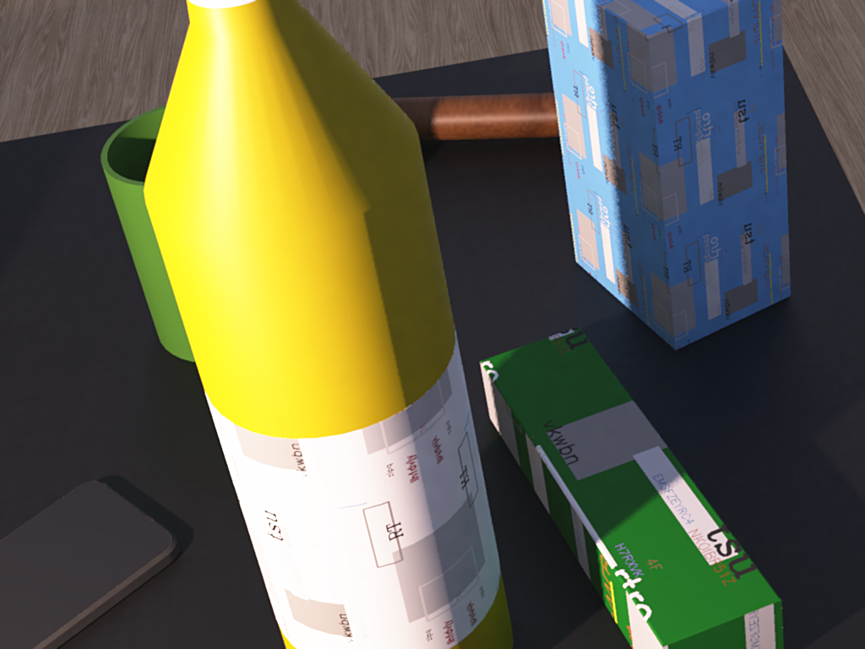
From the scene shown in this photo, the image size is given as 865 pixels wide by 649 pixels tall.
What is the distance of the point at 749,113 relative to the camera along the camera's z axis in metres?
0.732

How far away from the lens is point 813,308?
795 millimetres

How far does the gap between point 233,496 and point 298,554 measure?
18.2cm

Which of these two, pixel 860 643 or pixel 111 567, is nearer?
pixel 860 643

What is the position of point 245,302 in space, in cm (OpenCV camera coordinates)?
(-5.7, -0.7, 50.9)

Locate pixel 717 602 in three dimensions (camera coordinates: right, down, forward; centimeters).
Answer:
(10.5, 10.2, 61.6)

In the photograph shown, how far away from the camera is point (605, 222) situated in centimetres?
80.0

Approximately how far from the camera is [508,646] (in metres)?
0.651

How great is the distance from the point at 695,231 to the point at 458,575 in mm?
230

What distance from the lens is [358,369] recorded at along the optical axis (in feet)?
1.727

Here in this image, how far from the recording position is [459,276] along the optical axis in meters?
0.860

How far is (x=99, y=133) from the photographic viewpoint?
1.036m

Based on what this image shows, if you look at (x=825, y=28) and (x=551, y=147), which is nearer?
(x=551, y=147)

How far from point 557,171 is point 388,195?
1.407ft

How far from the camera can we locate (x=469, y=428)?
0.586 metres

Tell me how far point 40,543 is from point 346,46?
167.9 cm

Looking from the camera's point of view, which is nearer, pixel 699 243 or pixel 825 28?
pixel 699 243
